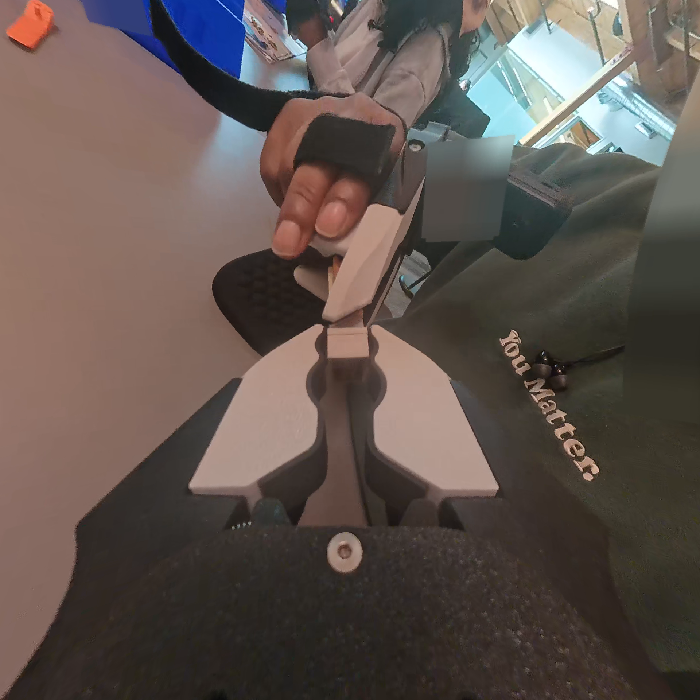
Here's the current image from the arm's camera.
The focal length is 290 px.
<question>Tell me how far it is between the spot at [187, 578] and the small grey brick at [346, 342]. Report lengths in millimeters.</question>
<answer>83 mm</answer>
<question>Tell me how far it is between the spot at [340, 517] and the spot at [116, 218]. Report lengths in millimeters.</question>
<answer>326 mm</answer>
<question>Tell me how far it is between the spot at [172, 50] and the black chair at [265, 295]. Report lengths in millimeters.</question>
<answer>183 mm</answer>
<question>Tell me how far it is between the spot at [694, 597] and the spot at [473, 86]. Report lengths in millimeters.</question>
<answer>6478 mm</answer>
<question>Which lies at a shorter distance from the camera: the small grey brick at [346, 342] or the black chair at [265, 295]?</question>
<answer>the small grey brick</answer>
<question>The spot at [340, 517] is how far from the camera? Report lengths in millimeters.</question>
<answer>264 mm</answer>
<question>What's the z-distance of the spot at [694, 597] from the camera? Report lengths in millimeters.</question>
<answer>175 mm</answer>
